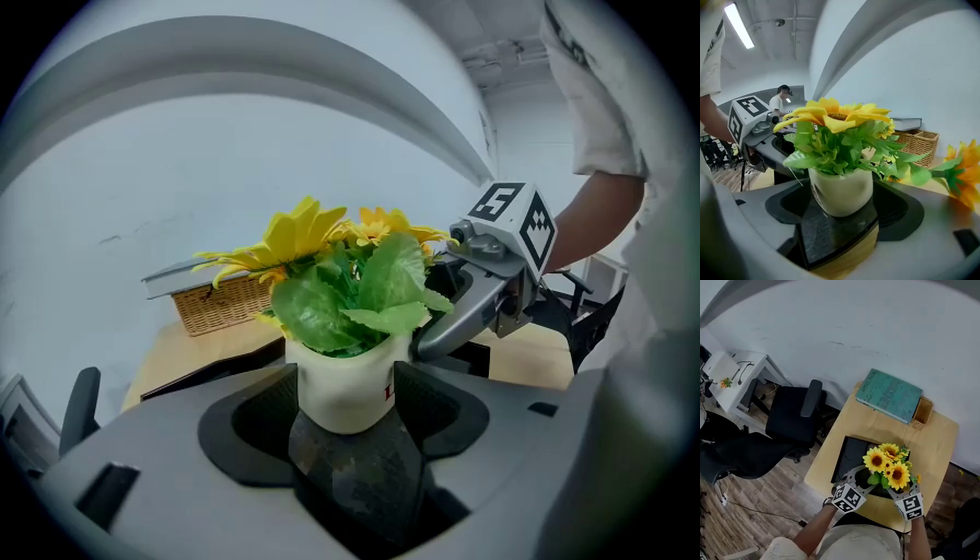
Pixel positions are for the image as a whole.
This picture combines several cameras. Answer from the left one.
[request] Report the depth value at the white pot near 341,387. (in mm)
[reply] 84 millimetres
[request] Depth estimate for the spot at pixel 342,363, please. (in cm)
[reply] 8.3 centimetres
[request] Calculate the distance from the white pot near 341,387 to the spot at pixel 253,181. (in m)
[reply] 0.460 metres
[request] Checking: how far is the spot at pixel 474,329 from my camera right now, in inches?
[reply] 4.0 inches
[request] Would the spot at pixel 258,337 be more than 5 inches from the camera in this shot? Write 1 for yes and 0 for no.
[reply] 1
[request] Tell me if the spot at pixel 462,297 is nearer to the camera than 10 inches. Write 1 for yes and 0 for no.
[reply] 1
